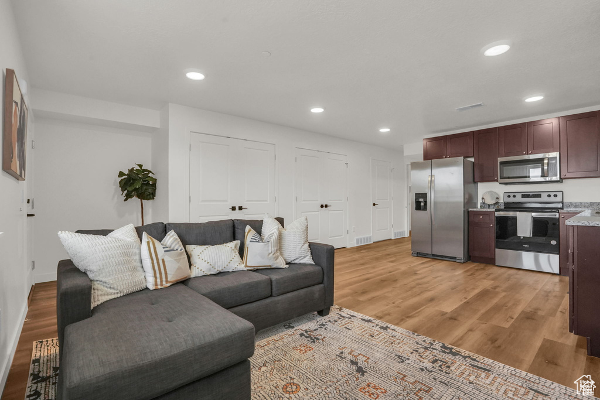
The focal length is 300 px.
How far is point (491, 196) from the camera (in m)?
5.184
